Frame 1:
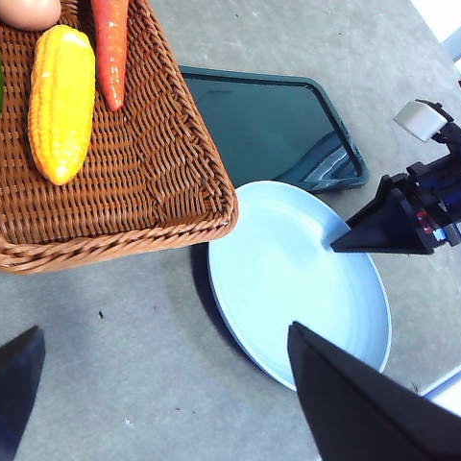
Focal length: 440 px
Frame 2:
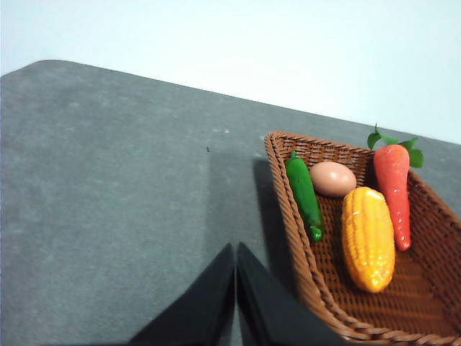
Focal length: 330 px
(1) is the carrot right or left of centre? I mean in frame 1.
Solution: left
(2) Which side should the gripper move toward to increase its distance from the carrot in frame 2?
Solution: left
